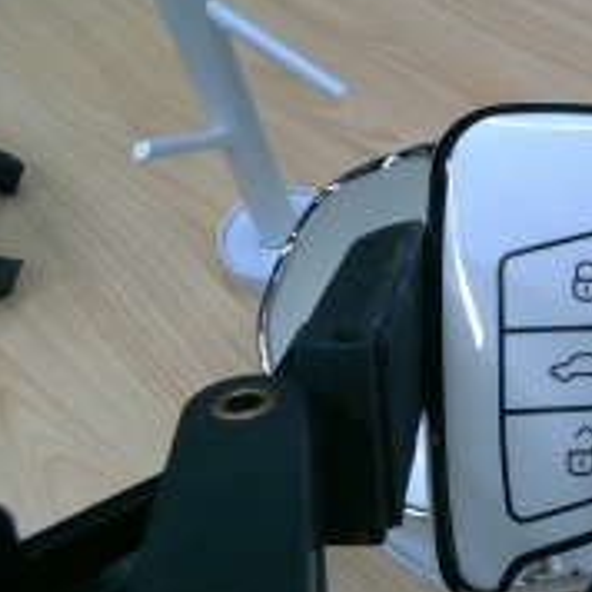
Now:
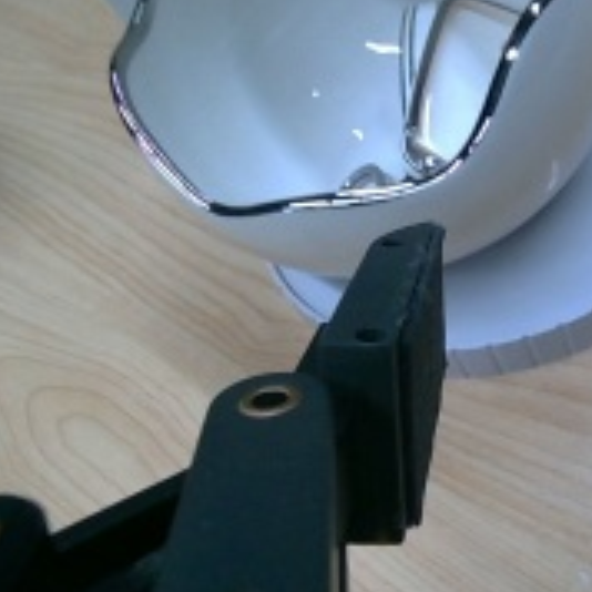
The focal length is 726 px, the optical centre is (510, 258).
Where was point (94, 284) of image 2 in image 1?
[153, 401]
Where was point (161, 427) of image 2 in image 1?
hidden
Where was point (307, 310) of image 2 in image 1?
hidden
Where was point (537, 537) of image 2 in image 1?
out of view
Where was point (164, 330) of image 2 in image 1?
hidden
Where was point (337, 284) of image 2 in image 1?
hidden
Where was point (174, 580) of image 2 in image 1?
on the gripper
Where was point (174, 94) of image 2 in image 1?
hidden
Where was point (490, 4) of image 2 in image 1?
hidden
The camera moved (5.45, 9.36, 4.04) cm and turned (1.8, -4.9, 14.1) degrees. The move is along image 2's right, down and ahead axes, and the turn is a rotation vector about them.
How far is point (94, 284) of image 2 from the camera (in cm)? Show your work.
In image 1: (153, 401)
Lens distortion: small
Corrected for the turn = (153, 401) rotated by (-1.8, 4.9, -14.1) degrees = (270, 492)
Disparity in y = 492 - 284 = 208 px
Pixels from centre = 492 - 258 = 234 px
Depth = (focal length * move down - pixels from centre * move ahead) / disparity = (726 * 9.36 - 234 * 4.04) / 208 = (6795.36 - 945.36) / 208 = 5850 / 208 = 28.1 cm
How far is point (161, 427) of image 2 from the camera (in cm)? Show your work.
In image 1: hidden, so can't triangulate
Depth ~ 22.8 cm
